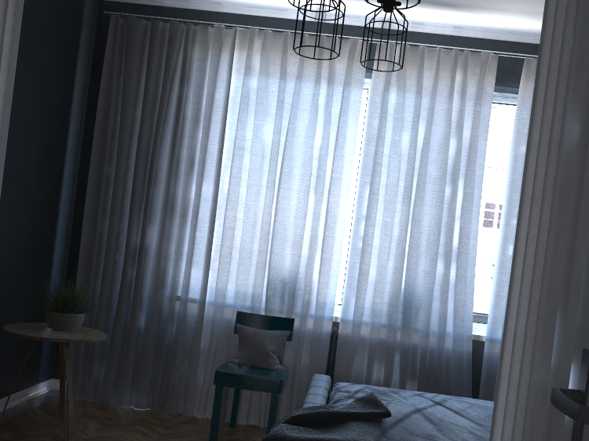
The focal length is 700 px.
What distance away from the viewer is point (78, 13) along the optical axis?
5.03 meters

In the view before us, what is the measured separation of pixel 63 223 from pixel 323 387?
2514 millimetres

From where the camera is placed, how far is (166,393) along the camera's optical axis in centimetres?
490

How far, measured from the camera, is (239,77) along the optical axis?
499 cm

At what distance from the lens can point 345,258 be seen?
5.27 meters

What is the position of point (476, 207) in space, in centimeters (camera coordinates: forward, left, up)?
(478, -125, 9)

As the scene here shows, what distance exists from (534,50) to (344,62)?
54.3 inches

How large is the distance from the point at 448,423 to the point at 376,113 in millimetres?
2582

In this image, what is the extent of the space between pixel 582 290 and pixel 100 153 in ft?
14.4

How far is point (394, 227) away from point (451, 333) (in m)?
0.83

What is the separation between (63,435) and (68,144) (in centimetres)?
208

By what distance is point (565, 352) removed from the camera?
3.67ft

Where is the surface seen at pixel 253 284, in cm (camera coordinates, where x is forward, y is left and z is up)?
(490, 29, -45)

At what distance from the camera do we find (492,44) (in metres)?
5.06

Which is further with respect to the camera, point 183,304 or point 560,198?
point 183,304

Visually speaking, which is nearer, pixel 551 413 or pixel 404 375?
pixel 551 413

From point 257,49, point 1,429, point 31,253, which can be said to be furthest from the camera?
point 257,49

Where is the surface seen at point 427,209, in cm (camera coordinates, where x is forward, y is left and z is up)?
(482, -92, 7)

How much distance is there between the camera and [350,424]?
2.57 metres

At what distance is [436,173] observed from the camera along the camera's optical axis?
481 cm

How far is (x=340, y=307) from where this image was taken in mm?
5232

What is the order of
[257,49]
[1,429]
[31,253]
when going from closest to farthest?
1. [1,429]
2. [31,253]
3. [257,49]

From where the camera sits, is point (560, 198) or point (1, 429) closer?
point (560, 198)
